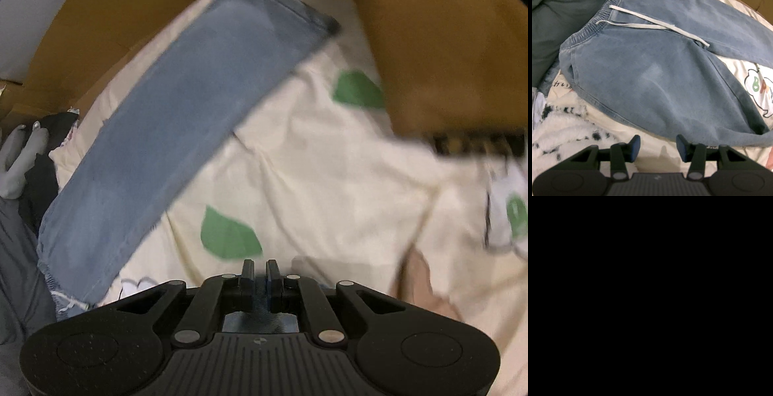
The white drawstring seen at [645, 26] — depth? 28.4 cm
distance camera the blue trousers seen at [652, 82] 25.3 cm
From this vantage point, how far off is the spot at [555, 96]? 24.7 cm
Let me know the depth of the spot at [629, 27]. 29.2 cm
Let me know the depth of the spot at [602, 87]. 25.5 cm
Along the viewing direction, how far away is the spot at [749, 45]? 27.2 cm
